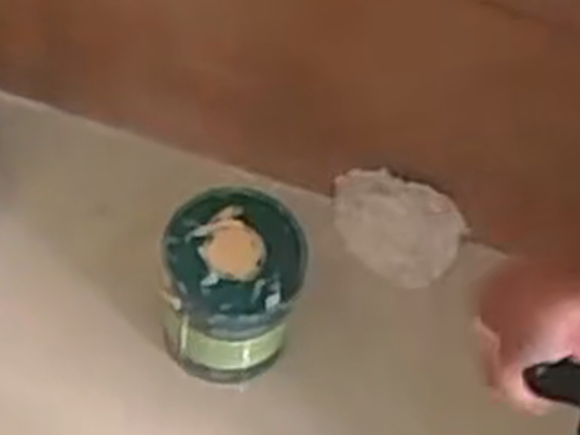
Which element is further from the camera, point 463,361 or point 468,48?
point 463,361

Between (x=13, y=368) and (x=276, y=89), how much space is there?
0.488 meters

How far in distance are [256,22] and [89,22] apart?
218 millimetres

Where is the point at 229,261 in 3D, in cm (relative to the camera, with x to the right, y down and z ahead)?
(-7.4, 5.4, 161.2)

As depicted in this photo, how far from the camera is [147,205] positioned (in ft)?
6.349

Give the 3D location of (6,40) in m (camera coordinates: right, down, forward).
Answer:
(-0.362, -0.225, 1.695)

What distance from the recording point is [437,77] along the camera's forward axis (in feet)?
5.230

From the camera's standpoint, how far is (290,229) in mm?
1662

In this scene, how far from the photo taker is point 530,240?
5.652 ft

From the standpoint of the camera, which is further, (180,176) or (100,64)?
(180,176)

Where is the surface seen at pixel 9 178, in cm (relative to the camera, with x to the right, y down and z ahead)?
(-39.4, -5.5, 186.4)

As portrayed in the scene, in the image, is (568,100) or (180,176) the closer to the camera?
(568,100)

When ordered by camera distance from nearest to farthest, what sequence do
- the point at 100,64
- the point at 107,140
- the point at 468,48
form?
the point at 468,48 < the point at 100,64 < the point at 107,140

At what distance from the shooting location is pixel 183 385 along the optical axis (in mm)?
1738

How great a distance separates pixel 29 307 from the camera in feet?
5.792

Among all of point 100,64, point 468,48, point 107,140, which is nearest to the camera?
point 468,48

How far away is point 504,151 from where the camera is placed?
64.92 inches

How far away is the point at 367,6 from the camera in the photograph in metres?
1.545

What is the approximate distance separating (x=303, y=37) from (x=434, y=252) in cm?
40.0

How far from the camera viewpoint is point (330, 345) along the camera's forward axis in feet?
5.901

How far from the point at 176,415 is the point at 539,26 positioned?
66.6 cm

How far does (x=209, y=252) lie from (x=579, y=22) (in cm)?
50.5

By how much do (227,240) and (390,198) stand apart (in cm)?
32.5
